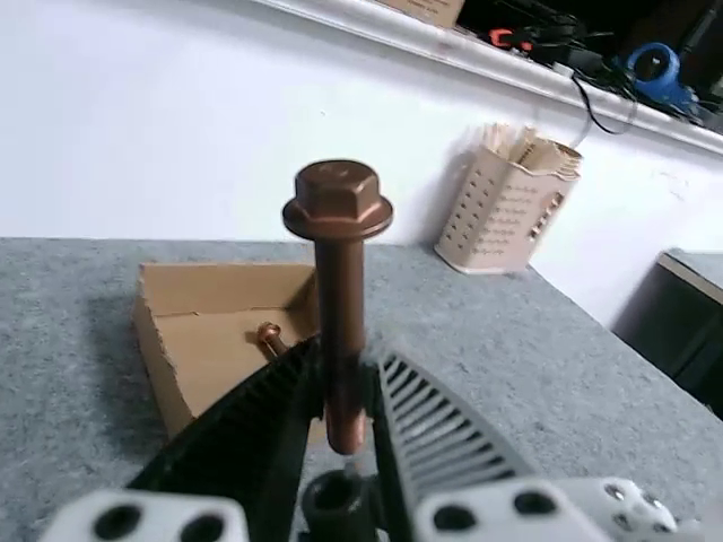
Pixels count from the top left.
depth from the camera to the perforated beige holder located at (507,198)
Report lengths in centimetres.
63.7 cm

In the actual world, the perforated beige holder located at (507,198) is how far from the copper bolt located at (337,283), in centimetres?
57.5 cm

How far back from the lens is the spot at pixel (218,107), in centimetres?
46.8 cm

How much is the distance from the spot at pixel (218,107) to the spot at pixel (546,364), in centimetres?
42.5 cm

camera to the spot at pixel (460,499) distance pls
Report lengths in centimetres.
7.5 cm

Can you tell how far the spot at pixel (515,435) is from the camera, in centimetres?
43.8 cm

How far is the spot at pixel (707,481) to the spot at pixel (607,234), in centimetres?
50.6 cm

